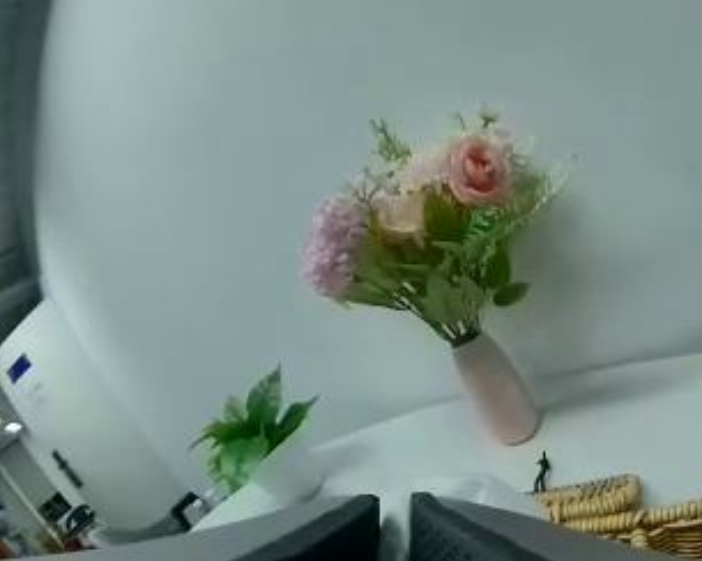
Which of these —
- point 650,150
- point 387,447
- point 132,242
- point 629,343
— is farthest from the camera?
point 132,242

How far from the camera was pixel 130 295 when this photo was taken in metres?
1.046

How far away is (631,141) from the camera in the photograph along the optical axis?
25.4 centimetres

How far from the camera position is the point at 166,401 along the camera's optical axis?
1290 millimetres

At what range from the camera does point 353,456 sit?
507 millimetres

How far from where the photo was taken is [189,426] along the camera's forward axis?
48.85 inches

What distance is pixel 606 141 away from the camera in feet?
0.879

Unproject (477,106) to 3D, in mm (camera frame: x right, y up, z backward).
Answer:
(124, 180, -325)

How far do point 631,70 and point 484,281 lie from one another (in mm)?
242

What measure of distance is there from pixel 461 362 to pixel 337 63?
1.217 feet

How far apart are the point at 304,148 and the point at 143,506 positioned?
3.078 meters

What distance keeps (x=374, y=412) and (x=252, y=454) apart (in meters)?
0.249

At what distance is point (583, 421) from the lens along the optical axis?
0.287m

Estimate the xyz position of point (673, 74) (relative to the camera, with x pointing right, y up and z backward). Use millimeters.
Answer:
(273, 194, -212)

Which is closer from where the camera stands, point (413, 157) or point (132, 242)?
point (413, 157)

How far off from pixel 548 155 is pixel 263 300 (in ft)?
1.670

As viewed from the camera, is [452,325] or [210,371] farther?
[210,371]

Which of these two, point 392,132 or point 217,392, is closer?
point 392,132

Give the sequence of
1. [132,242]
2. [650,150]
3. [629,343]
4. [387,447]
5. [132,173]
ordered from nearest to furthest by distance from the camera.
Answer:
[650,150], [629,343], [387,447], [132,173], [132,242]

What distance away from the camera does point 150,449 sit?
2286mm

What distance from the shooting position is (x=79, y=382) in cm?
222.2

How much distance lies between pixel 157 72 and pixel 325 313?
1.811ft

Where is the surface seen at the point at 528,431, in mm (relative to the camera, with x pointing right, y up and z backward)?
(186, -157, -315)
